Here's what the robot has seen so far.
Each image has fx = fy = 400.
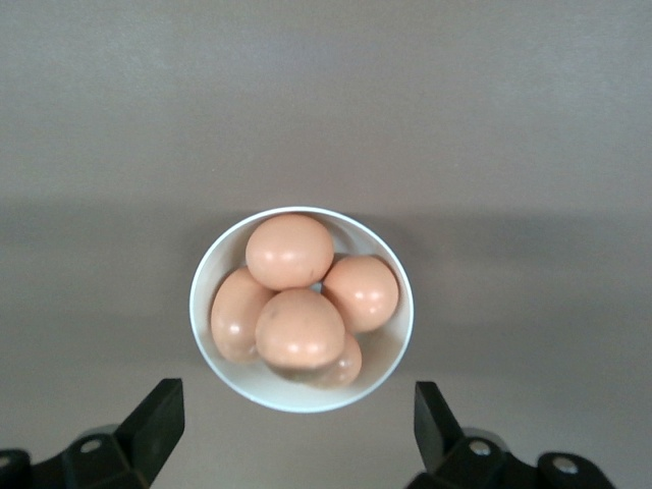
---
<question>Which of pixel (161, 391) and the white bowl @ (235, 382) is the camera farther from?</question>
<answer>The white bowl @ (235, 382)</answer>
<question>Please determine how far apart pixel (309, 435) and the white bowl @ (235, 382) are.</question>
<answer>Approx. 0.098 m</answer>
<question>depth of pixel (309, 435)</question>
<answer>Approx. 0.288 m</answer>
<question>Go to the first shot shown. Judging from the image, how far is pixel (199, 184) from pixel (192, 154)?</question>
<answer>Approx. 0.018 m</answer>
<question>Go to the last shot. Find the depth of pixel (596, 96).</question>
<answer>Approx. 0.224 m</answer>
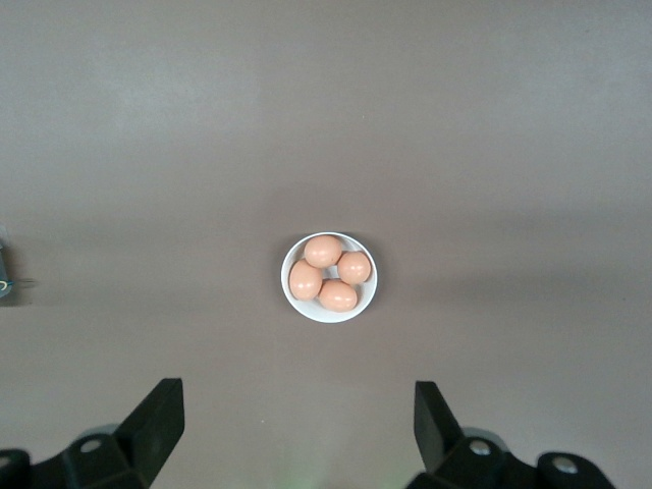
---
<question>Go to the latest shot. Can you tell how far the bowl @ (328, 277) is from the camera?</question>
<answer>Approx. 0.523 m</answer>
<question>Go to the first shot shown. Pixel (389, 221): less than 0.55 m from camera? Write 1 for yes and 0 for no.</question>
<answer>1</answer>
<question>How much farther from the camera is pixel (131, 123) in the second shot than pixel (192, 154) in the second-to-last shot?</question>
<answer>0.266 m</answer>
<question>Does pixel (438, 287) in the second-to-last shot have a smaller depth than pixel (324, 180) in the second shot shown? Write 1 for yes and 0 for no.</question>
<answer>1</answer>
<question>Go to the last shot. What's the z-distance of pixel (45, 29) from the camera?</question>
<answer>Approx. 0.476 m</answer>
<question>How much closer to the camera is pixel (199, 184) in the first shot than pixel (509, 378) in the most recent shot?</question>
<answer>0.327 m</answer>
